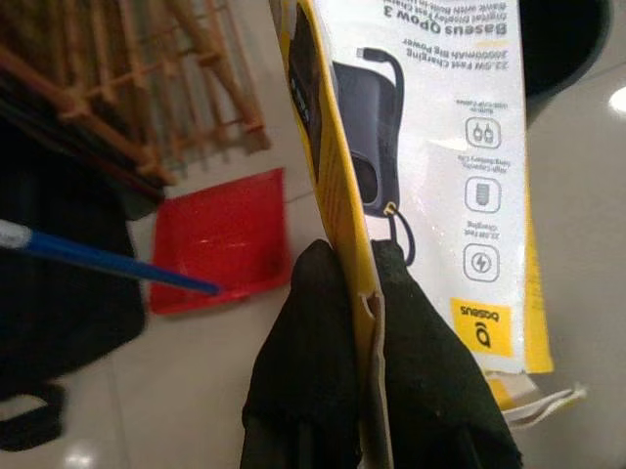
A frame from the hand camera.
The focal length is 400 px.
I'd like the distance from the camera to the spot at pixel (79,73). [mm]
About 509 mm from the camera.
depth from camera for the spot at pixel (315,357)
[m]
About 0.061 m from the camera.
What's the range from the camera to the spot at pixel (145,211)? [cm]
Approximately 78.8 cm.
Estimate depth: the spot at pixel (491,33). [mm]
Depth: 138 mm.
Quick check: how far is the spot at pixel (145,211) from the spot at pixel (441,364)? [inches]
The distance is about 31.9 in.
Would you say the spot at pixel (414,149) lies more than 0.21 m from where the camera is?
No
